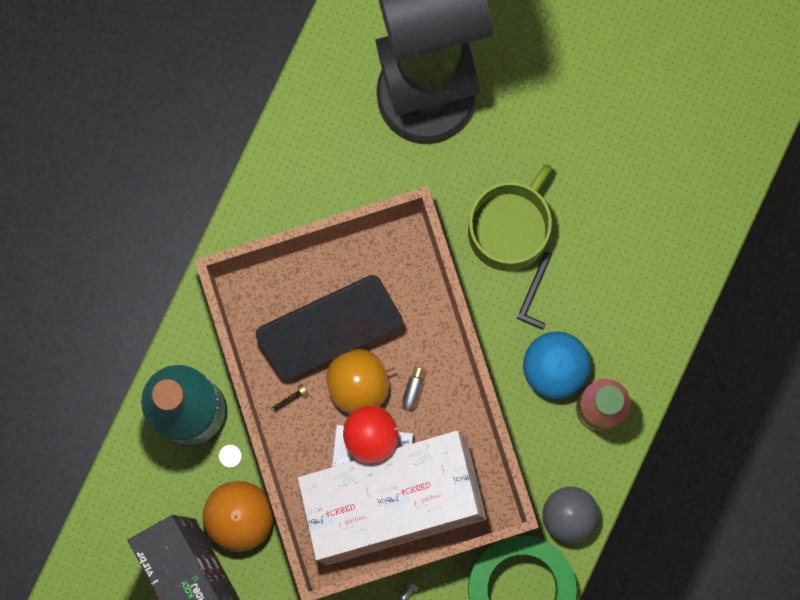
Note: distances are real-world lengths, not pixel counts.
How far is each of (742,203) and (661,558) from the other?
0.78 m

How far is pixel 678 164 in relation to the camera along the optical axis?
283.2 centimetres

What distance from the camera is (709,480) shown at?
11.393ft

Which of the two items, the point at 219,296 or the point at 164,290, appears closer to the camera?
the point at 219,296

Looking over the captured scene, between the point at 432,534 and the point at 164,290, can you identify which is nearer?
the point at 432,534

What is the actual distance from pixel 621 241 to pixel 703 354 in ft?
2.30

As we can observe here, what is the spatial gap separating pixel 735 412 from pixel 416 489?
35.44 inches

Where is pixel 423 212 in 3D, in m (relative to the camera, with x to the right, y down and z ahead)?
(0.026, -0.096, 2.784)

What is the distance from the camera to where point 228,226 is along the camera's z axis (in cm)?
282.6

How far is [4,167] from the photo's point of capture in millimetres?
3519

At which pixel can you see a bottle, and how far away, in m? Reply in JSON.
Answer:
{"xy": [184, 405], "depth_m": 2.550}

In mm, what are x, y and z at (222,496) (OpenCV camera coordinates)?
(-190, 211, 2733)

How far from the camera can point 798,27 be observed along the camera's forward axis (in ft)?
9.34

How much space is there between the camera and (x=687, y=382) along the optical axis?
3486 mm

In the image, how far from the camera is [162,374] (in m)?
2.61

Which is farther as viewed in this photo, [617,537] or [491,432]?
[617,537]

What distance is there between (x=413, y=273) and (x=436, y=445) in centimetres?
21.7

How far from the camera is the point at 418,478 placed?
270.1cm
